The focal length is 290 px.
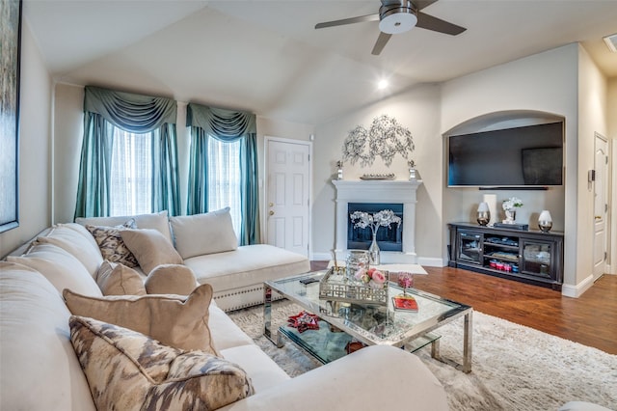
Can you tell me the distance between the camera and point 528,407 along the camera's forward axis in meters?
1.58

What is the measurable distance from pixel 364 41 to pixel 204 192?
2.74 meters

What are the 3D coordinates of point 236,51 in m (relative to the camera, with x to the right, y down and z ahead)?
(-0.81, -1.73, 3.27)

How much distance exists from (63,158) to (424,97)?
4898 millimetres

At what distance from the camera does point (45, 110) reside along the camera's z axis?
104 inches

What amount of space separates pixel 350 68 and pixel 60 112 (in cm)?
347

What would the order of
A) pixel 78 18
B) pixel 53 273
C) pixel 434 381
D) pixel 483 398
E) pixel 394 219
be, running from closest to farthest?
pixel 434 381
pixel 53 273
pixel 483 398
pixel 78 18
pixel 394 219

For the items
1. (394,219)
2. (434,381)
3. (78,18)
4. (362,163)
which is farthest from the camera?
(362,163)

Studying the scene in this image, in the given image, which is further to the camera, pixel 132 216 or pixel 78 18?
pixel 132 216

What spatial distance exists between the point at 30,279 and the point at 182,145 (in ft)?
10.7

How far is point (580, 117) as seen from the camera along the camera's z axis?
3.33m

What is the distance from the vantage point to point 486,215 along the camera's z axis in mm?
4324

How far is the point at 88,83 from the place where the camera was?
3176mm

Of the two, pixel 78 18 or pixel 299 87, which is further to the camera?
pixel 299 87

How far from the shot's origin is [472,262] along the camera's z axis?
436 centimetres

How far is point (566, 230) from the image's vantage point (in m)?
3.39

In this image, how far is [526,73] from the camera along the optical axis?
3689 mm

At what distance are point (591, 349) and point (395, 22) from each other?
299 centimetres

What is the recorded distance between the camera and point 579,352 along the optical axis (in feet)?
6.93

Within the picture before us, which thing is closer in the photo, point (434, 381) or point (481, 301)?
point (434, 381)

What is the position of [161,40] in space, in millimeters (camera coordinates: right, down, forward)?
(-1478, -1662, 2926)

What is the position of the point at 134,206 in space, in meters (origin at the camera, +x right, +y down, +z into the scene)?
(-2.11, 0.02, 3.53)

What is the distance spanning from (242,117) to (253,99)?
0.99 feet
